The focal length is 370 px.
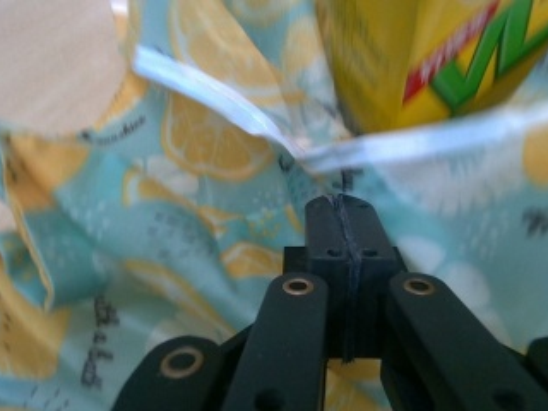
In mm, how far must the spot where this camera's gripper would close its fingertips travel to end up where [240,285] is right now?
40

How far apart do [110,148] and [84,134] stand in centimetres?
1.8

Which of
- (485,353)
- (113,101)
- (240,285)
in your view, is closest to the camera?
(485,353)

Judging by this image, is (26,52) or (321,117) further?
(26,52)

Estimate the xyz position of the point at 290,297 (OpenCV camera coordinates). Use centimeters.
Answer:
(0.3, 1.7, 6.8)

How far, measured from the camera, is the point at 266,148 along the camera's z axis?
15.1 centimetres

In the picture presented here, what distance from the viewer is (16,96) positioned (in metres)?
0.205

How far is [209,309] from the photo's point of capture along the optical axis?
0.129 meters

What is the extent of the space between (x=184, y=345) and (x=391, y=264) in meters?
0.044

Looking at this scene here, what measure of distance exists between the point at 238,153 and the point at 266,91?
0.028m

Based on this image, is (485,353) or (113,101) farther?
(113,101)

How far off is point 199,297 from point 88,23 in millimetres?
179

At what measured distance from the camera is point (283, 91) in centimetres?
15.4

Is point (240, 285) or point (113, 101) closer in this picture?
point (240, 285)

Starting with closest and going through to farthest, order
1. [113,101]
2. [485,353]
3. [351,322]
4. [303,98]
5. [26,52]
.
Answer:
[485,353], [351,322], [303,98], [113,101], [26,52]

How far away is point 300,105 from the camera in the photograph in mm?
152

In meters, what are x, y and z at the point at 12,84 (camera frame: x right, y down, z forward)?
(-0.140, -0.065, 0.209)

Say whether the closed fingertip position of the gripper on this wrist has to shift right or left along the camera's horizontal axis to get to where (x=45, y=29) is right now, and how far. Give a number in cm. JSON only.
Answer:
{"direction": "left", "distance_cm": 14.8}

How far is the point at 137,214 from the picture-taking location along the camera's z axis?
145 mm

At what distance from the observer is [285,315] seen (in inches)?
2.48

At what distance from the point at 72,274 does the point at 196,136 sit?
2.85 inches

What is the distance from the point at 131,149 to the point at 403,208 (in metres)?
0.120

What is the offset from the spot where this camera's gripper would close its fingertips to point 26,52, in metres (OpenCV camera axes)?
(-0.156, -0.094, 0.105)

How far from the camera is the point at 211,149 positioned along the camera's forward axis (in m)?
0.161

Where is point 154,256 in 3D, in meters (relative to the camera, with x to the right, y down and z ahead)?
(-0.043, 0.018, 0.138)

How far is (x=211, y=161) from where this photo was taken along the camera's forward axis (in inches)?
6.33

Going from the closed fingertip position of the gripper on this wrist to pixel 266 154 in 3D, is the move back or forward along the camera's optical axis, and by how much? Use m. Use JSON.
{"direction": "forward", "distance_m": 0.037}
